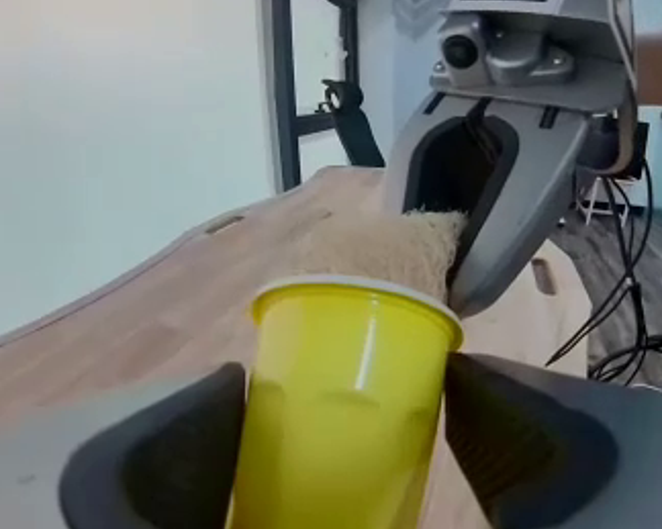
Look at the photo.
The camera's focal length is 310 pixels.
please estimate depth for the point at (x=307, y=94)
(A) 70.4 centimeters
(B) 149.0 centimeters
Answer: (B) 149.0 centimeters
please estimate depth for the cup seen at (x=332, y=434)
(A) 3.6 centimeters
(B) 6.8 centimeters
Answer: (B) 6.8 centimeters
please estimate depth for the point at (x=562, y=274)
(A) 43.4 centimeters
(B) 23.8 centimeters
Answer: (A) 43.4 centimeters
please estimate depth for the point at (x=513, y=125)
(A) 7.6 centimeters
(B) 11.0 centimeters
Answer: (B) 11.0 centimeters
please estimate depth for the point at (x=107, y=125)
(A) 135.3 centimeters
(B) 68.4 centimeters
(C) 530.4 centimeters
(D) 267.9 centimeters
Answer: (B) 68.4 centimeters
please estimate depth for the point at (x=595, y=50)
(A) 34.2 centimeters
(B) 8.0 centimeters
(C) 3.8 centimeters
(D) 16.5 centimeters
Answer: (B) 8.0 centimeters
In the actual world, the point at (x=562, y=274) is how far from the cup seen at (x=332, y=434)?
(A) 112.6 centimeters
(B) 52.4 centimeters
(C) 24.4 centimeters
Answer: (B) 52.4 centimeters
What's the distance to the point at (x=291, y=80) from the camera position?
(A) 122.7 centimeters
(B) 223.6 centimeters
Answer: (A) 122.7 centimeters
